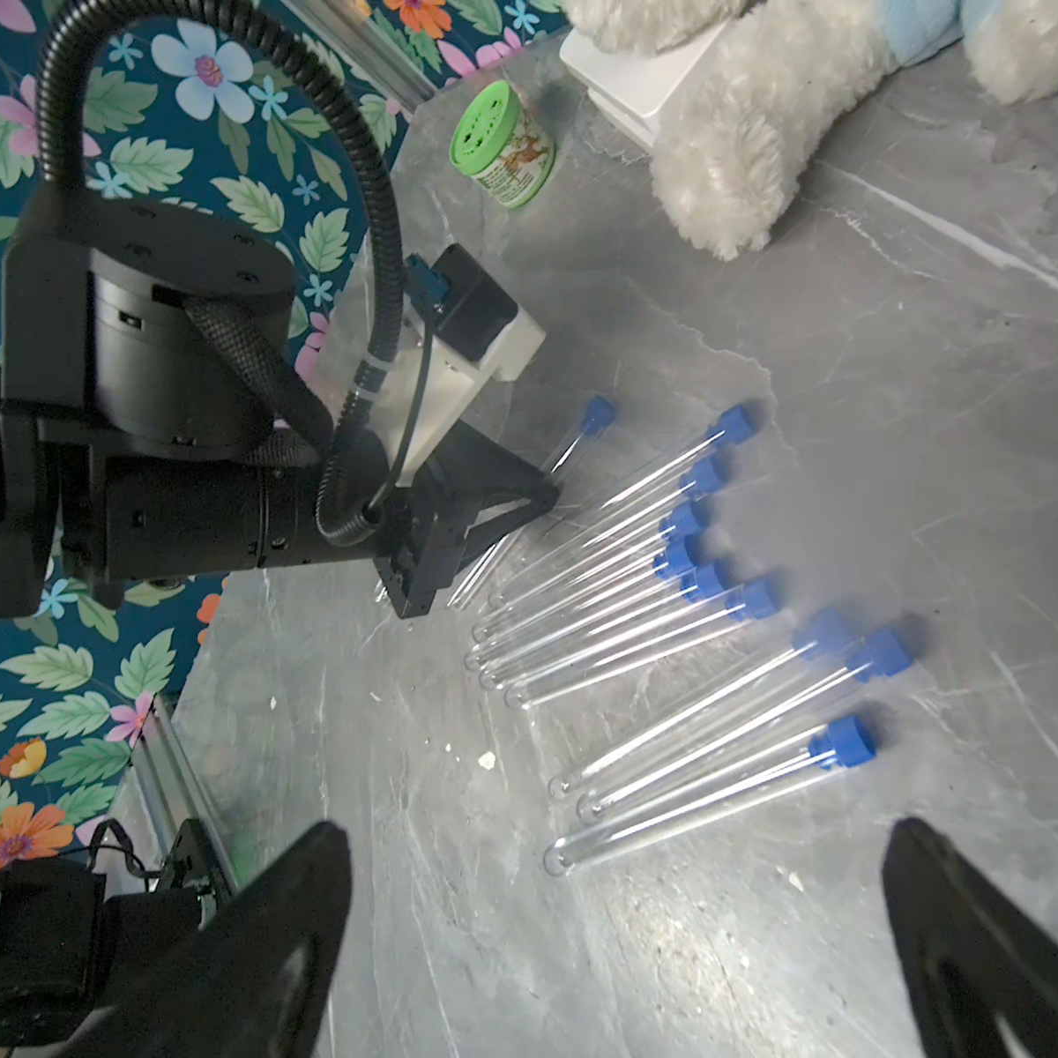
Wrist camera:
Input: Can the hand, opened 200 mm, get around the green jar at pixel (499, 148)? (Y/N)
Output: Y.
